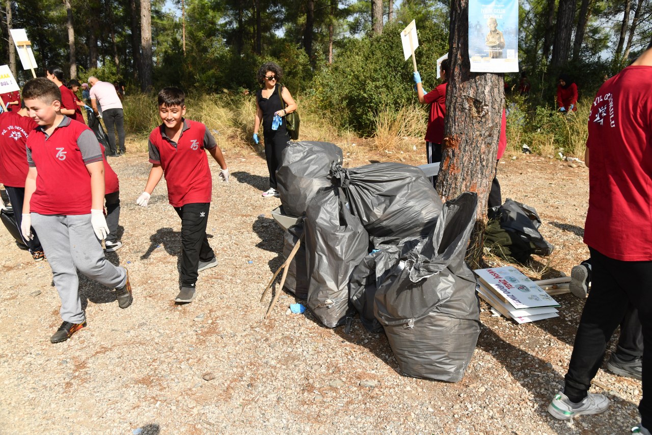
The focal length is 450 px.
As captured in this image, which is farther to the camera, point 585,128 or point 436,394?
point 585,128

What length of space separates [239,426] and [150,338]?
3.56 ft

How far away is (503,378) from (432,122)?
115 inches

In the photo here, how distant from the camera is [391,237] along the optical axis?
3205 mm

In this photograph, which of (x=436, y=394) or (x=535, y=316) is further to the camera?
(x=535, y=316)

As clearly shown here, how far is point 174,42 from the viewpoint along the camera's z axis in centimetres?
1809

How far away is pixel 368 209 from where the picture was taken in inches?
124

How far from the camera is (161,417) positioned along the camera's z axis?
2.30 meters

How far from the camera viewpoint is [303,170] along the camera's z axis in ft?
12.1

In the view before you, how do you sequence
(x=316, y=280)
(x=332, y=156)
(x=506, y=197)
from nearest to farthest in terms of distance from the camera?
(x=316, y=280) → (x=332, y=156) → (x=506, y=197)

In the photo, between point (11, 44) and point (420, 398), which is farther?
point (11, 44)

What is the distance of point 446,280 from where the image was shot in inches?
93.0

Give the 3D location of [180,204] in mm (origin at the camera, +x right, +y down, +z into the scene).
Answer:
(-1126, -102, 3451)

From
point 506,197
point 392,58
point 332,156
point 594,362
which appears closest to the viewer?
point 594,362

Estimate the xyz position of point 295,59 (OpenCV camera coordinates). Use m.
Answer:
(-0.99, -5.18, 14.63)

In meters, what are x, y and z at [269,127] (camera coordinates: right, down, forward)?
(-0.71, -1.12, 5.55)

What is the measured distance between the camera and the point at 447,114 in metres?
3.67

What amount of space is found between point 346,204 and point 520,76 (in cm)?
1164

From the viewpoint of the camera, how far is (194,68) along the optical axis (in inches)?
615

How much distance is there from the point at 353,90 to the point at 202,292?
22.1ft

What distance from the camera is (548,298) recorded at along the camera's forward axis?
3125 mm

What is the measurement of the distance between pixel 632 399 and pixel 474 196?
1.31 meters

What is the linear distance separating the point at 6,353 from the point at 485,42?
13.0 ft
